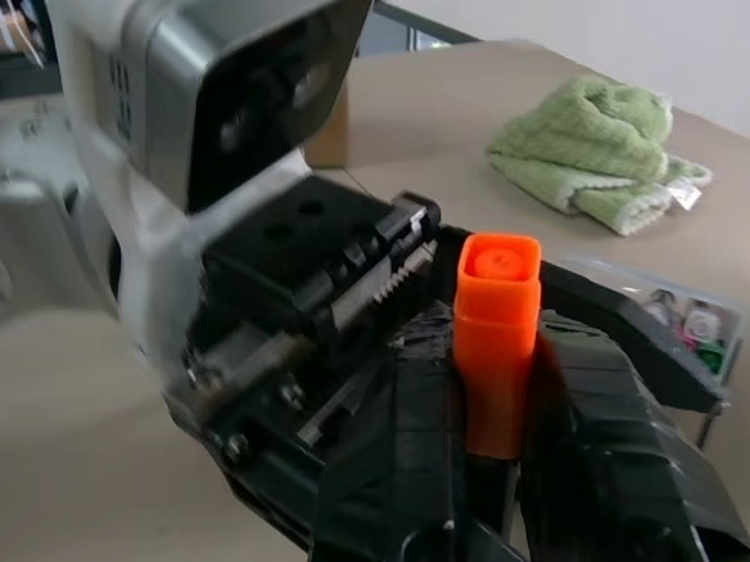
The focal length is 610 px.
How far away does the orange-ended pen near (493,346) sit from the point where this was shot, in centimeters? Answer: The camera is 7.8 centimeters from the orange-ended pen near (493,346).
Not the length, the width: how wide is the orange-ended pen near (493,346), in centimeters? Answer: Somewhere near 1.0 centimeters.
